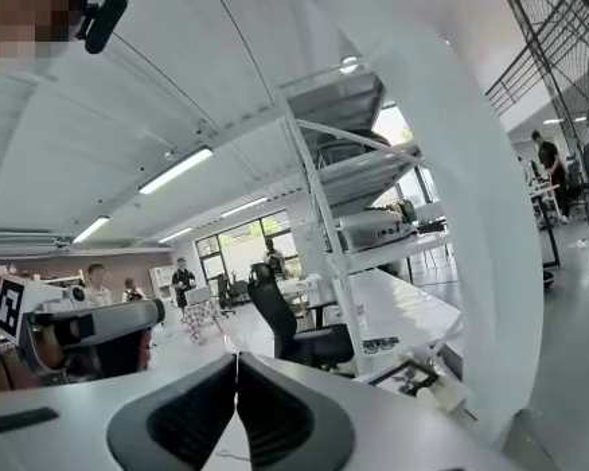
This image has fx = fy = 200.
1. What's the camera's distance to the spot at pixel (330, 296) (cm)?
Approx. 268.2 cm
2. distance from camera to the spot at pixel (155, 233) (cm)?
Approx. 380.4 cm
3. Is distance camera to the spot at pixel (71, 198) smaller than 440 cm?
Yes
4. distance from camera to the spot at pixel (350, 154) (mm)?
Approx. 1033 mm
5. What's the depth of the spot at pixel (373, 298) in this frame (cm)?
Approx. 163.7 cm
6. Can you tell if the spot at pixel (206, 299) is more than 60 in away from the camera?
Yes
